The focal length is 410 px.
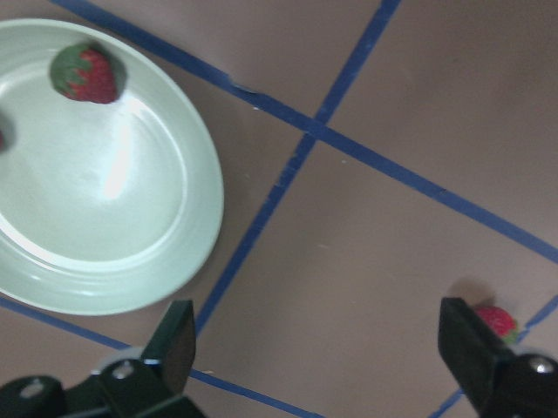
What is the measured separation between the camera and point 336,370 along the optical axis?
1.144 ft

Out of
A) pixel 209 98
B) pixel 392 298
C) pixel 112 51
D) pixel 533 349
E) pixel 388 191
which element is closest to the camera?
pixel 112 51

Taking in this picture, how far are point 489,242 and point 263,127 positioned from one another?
0.181m

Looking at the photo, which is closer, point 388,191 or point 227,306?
point 388,191

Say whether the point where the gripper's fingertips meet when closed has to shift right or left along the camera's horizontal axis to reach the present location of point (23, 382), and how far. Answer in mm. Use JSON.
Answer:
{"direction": "left", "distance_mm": 72}

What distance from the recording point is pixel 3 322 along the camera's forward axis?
0.327 meters

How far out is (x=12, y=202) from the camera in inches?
10.72

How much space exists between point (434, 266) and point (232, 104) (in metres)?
0.186

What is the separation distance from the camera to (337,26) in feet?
0.761

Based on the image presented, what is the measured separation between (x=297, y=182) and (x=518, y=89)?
14.6 cm

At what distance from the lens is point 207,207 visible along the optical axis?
0.859ft

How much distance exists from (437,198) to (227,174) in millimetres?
143

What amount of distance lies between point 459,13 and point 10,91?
265 millimetres

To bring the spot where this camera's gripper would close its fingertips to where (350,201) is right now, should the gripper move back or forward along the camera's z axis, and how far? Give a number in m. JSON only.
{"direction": "forward", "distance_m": 0.120}

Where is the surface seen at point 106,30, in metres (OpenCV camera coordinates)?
(-0.103, -0.102, 0.233)

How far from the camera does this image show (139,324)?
32.7 cm

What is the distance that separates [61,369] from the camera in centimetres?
34.9

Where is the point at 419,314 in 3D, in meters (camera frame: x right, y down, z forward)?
(0.105, 0.085, 0.322)

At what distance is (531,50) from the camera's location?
0.237 meters

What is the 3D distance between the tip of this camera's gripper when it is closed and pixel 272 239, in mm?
136

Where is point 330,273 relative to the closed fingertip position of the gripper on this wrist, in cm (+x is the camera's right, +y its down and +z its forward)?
(2.2, 1.1, 14.6)

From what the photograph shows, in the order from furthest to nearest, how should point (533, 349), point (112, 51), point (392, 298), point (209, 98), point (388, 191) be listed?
1. point (533, 349)
2. point (392, 298)
3. point (388, 191)
4. point (209, 98)
5. point (112, 51)

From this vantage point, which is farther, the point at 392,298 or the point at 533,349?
the point at 533,349

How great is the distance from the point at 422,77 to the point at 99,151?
0.671 feet

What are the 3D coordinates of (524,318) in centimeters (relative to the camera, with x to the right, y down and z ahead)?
(19.0, 8.8, 32.4)

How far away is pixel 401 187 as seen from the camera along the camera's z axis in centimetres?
27.4

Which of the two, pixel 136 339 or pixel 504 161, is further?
pixel 136 339
